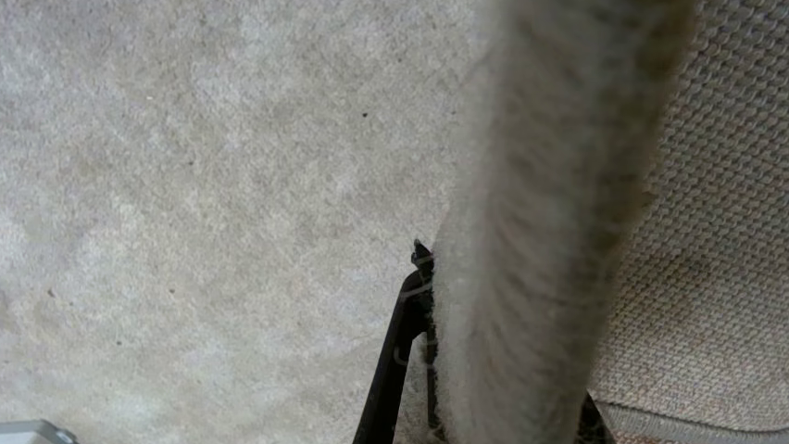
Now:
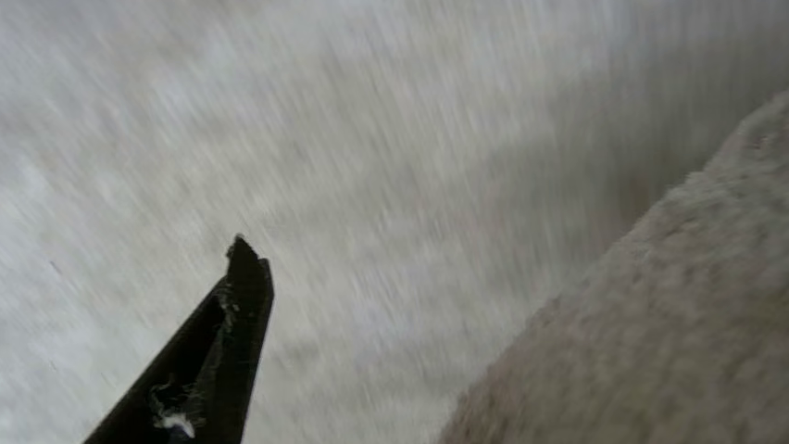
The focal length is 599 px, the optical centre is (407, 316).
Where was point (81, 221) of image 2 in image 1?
[180, 242]
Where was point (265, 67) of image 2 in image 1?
[305, 32]
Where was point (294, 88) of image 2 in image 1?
[343, 46]
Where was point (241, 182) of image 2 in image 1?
[316, 164]
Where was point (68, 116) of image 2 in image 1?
[137, 142]
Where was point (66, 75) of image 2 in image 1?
[121, 102]
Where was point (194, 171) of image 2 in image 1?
[267, 165]
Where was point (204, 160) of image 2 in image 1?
[274, 152]
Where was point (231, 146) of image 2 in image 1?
[296, 130]
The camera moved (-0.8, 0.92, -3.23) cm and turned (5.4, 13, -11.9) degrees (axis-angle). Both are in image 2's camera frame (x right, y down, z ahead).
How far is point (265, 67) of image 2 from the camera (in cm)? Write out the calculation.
Match in image 1: (305, 32)
Lens distortion: small
Corrected for the turn = (305, 32) rotated by (-5.4, -13, 11.9) degrees = (223, 56)
Shift in x = 223 − 265 = -42 px
Pixels from centre = 223 − 407 = -184 px
Depth = (focal length × move right − pixels from centre × move ahead) / shift = (599 × (-0.8) − (-184) × (-3.23)) / (-42) = (-479.2 − 594.32) / (-42) = -1073.52 / (-42) = 25.6 cm
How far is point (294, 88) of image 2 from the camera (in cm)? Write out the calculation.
Match in image 1: (343, 46)
Lens distortion: small
Corrected for the turn = (343, 46) rotated by (-5.4, -13, 11.9) degrees = (259, 81)
Shift in x = 259 − 294 = -35 px
Pixels from centre = 259 − 407 = -148 px
Depth = (focal length × move right − pixels from centre × move ahead) / shift = (599 × (-0.8) − (-148) × (-3.23)) / (-35) = (-479.2 − 478.04) / (-35) = -957.24 / (-35) = 27.3 cm
